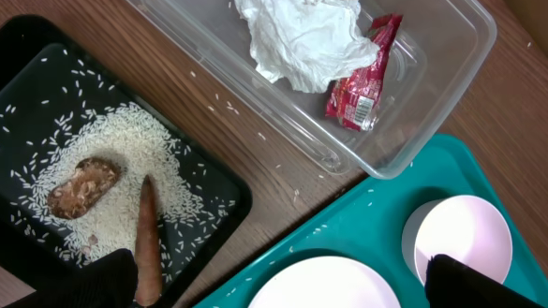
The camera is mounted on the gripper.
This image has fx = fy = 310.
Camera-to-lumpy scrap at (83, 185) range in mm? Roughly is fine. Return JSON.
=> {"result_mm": 284}
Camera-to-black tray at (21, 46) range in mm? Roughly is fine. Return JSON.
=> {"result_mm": 294}
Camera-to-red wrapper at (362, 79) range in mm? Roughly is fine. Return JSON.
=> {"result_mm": 329}
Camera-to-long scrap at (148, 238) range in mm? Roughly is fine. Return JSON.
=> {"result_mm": 297}
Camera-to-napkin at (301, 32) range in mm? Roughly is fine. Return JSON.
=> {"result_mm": 302}
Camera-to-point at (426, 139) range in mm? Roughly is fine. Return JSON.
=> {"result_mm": 254}
